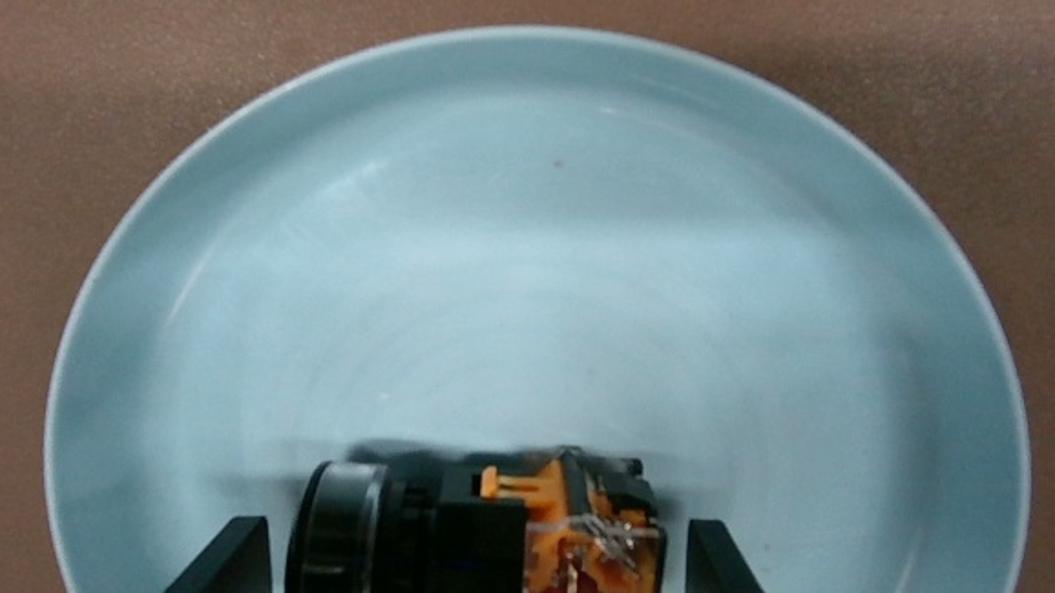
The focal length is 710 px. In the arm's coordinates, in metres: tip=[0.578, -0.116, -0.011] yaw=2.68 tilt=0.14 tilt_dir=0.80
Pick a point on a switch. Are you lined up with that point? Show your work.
Switch: at (480, 573)
Spot straight below the gripper: (478, 557)
Error right in the picture ~ 0.004 m
Error up in the picture ~ 0.019 m, after correcting for the viewing angle (in raw pixels, the point is below the landing spot)
Picture right, in the arm's axes = (cos(yaw), sin(yaw)) = (cos(2.68), sin(2.68)) = (-0.895, 0.445)
Picture up, in the arm's axes = (-sin(yaw), cos(yaw)) = (-0.445, -0.895)
Move = error right * picture right + error up * picture up = 0.004 * (-0.895, 0.445) + 0.019 * (-0.445, -0.895) = (-0.012, -0.015) m
Target = tip + move = (0.578, -0.116) + (-0.012, -0.015) = (0.566, -0.131) m
Distance to move = sqrt((-0.012)**2 + (-0.015)**2) = 0.019 m
Lined up (within 0.02 m)? 0.019 < 0.02, so yes
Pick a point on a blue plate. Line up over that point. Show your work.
Blue plate: at (537, 208)
Spot straight below the gripper: (478, 557)
Error right in the picture ~ 0.015 m
Error up in the picture ~ 0.082 m
Picture right, in the arm's axes = (cos(yaw), sin(yaw)) = (cos(2.68), sin(2.68)) = (-0.895, 0.445)
Picture up, in the arm's axes = (-sin(yaw), cos(yaw)) = (-0.445, -0.895)
Move = error right * picture right + error up * picture up = 0.015 * (-0.895, 0.445) + 0.082 * (-0.445, -0.895) = (-0.050, -0.067) m
Target = tip + move = (0.578, -0.116) + (-0.050, -0.067) = (0.528, -0.183) m
Distance to move = sqrt((-0.050)**2 + (-0.067)**2) = 0.084 m
Lined up before the move (within 0.02 m)? 0.084 >= 0.02, so no
